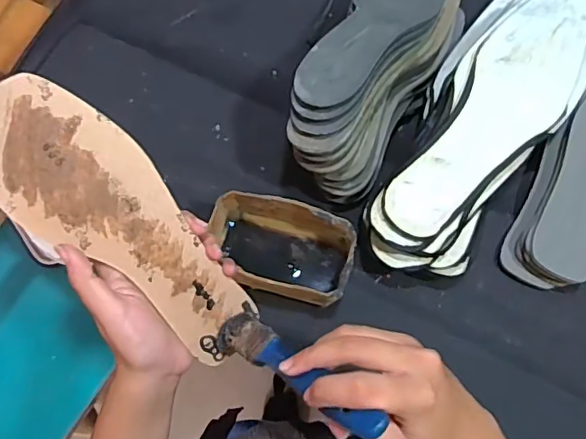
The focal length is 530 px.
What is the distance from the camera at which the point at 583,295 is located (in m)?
0.493

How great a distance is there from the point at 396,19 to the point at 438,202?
0.512ft

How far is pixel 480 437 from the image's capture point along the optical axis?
32.9 cm

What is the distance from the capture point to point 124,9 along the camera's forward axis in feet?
1.944

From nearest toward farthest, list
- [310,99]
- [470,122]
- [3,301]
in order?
[310,99]
[470,122]
[3,301]

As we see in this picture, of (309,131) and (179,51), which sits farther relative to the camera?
(179,51)

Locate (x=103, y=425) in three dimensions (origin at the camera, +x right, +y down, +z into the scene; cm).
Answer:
(-13.4, 14.6, 36.7)

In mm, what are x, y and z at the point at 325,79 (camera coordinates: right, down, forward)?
(25, -109, 427)

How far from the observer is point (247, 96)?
580mm

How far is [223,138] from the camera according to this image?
0.554 meters

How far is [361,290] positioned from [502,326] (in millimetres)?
133

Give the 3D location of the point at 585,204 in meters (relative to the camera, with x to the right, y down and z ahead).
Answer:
(0.277, -0.013, 0.515)

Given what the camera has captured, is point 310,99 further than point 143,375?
Yes

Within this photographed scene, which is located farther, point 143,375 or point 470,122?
point 470,122

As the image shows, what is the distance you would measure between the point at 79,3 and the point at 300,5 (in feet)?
0.802

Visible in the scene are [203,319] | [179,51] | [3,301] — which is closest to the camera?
[203,319]

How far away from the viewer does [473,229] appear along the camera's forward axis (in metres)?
0.478

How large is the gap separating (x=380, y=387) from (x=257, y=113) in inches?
14.42

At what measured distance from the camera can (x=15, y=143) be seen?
331 mm

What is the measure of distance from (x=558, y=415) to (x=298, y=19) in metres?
0.480

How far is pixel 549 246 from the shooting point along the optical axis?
0.497 meters

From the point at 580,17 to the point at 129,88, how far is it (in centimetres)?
44.3

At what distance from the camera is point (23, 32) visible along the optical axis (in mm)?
608
